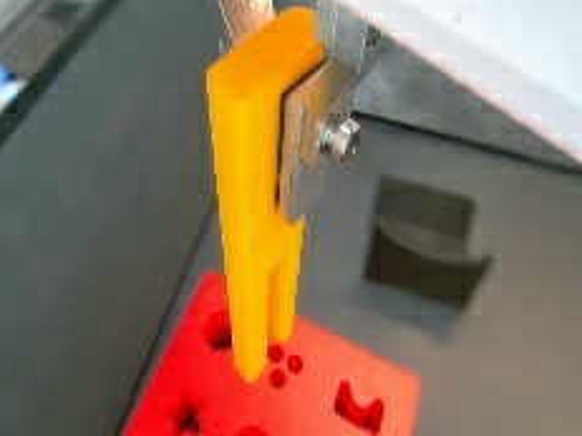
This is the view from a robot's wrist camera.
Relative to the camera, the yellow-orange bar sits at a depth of eleven centimetres.
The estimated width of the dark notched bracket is twelve centimetres.
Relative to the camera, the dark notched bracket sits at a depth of fifty centimetres.
